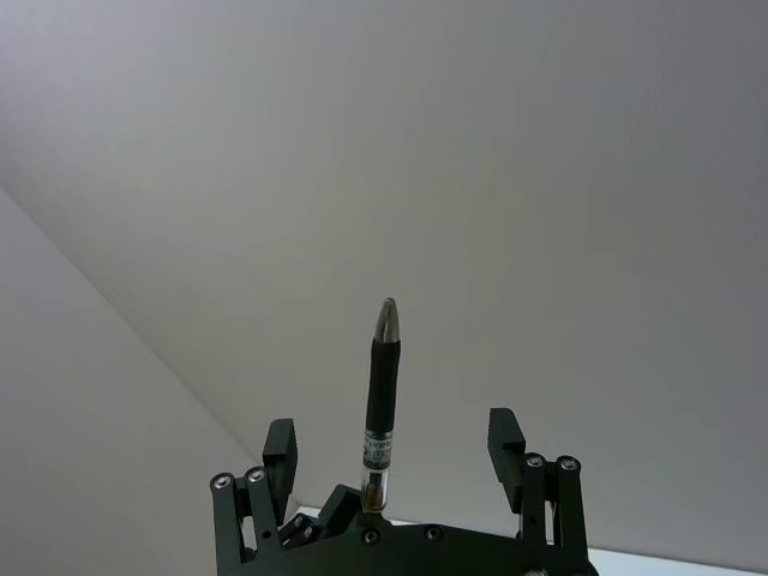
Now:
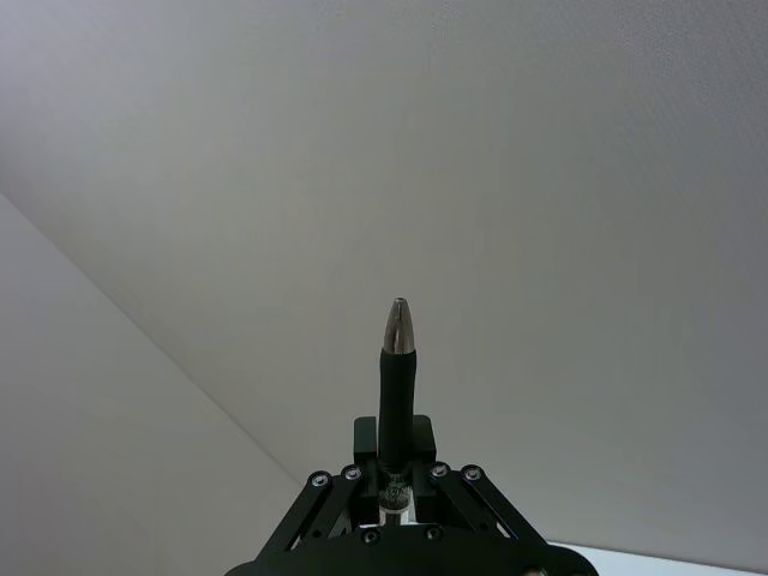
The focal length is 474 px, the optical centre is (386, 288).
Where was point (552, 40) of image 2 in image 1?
[518, 98]
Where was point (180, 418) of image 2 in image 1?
[166, 409]
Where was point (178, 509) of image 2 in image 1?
[160, 496]
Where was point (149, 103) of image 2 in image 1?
[163, 118]
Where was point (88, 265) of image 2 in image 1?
[85, 260]
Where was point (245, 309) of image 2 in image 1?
[237, 308]
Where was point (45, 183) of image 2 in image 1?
[51, 181]
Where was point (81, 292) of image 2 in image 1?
[77, 285]
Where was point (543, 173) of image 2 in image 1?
[508, 203]
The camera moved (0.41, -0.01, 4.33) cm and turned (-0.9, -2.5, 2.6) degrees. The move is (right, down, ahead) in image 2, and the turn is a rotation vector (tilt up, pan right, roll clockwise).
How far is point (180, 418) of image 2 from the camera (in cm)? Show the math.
Match in image 1: (166, 409)
Lens distortion: small
Without the rotation = (166, 409) rotated by (0.9, 2.5, -2.6) degrees = (197, 408)
Shift in x = 197 - 180 = 17 px
Pixels from centre = 197 - 386 = -189 px
Depth = (focal length * move right - pixels from centre * move ahead) / shift = (474 * 0.41 - (-189) * 4.33) / 17 = (194.34 - (-818.37)) / 17 = 1012.71 / 17 = 59.6 cm
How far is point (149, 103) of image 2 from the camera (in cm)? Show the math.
Match in image 1: (163, 118)
Lens distortion: small
Without the rotation = (163, 118) rotated by (0.9, 2.5, -2.6) degrees = (179, 123)
Shift in x = 179 - 149 = 30 px
Pixels from centre = 179 - 386 = -207 px
Depth = (focal length * move right - pixels from centre * move ahead) / shift = (474 * 0.41 - (-207) * 4.33) / 30 = (194.34 - (-896.31)) / 30 = 1090.65 / 30 = 36.4 cm
